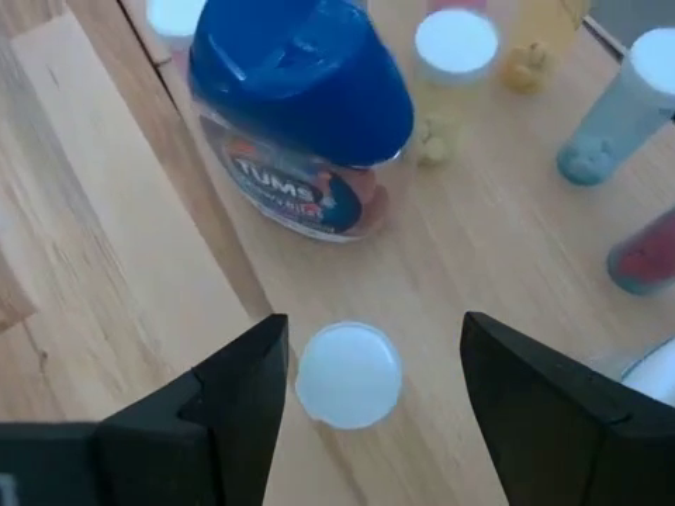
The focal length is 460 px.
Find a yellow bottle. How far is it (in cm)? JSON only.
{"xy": [530, 56], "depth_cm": 20.1}
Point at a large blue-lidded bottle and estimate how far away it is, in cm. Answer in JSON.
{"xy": [296, 82], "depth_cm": 10.9}
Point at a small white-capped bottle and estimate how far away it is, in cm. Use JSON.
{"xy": [664, 82], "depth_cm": 13.9}
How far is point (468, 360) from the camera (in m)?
0.099
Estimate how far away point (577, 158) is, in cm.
18.9
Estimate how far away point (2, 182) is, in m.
0.261
